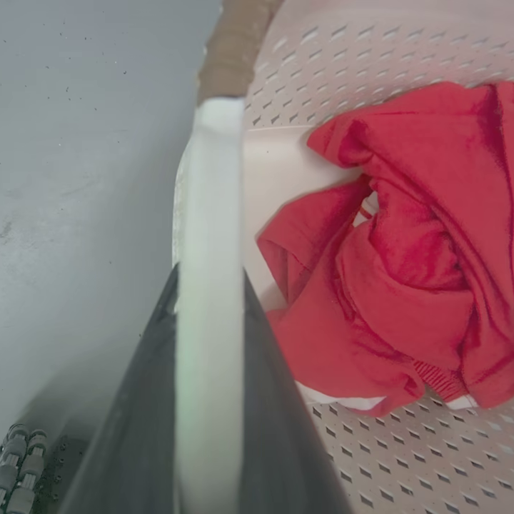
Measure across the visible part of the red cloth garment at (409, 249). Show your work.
True size ≈ 19.1 cm
Edges: (398, 97), (420, 396)
Apparent size = √((420 − 398)² + (396 − 97)²) = 300 px
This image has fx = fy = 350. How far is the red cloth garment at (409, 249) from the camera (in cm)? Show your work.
Depth = focal length × true size ÷ apparent size = 350 × 19.1 ÷ 300 = 22.3 cm
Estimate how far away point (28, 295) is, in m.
0.26
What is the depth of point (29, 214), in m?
0.26
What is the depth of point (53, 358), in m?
0.27
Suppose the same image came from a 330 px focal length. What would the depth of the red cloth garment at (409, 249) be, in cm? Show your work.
Depth = focal length × true size ÷ apparent size = 330 × 19.1 ÷ 300 = 21.0 cm
